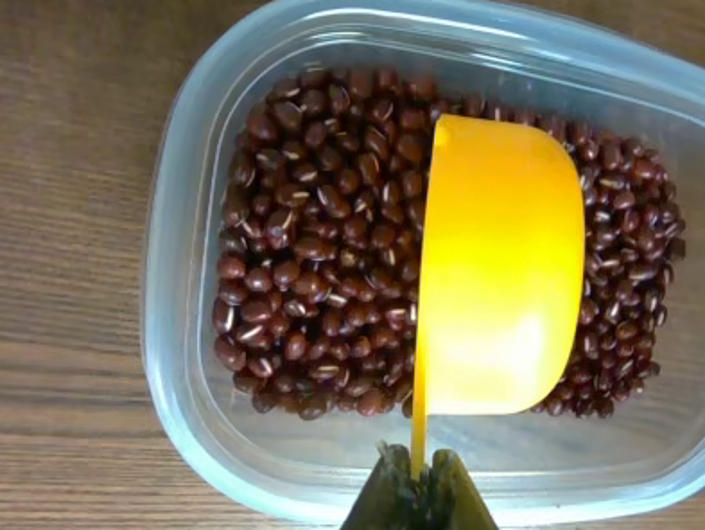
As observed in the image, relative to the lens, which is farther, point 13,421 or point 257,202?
point 13,421

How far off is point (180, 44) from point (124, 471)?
13.6 cm

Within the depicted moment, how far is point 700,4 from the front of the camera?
20.8 centimetres

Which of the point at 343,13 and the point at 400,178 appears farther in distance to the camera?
the point at 400,178

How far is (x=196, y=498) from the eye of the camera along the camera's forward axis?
204 mm

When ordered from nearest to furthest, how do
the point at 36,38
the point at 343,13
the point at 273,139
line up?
the point at 343,13 < the point at 273,139 < the point at 36,38

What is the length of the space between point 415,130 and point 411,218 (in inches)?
0.88

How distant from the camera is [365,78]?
0.142 metres

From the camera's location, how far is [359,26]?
0.406ft

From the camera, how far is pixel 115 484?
0.199 m

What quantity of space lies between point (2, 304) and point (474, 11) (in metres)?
0.158

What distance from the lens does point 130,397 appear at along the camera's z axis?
0.642ft

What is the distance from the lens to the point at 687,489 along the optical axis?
0.750 feet

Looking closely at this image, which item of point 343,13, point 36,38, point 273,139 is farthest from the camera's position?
point 36,38

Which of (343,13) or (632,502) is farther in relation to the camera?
(632,502)

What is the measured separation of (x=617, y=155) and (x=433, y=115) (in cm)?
5.9

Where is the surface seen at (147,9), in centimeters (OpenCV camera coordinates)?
(-5.9, -7.5, 17.9)

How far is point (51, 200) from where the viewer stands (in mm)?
183

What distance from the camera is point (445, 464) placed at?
0.084 m

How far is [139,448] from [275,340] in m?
0.080

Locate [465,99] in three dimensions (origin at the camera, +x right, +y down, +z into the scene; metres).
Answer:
(0.030, -0.044, 0.153)

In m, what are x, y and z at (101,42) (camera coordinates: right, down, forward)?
(-0.072, -0.065, 0.179)

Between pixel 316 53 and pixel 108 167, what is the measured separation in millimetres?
85
